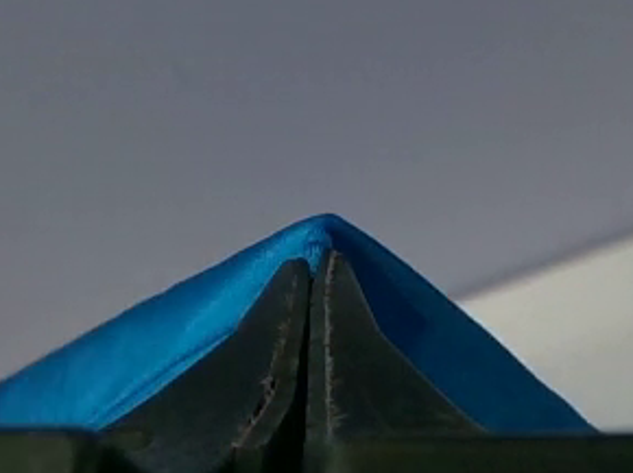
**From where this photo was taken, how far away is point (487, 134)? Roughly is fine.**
around 610 mm

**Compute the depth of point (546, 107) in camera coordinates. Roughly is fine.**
around 592 mm

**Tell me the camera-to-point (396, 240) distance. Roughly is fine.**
around 693 mm

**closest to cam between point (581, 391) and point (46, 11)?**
point (46, 11)

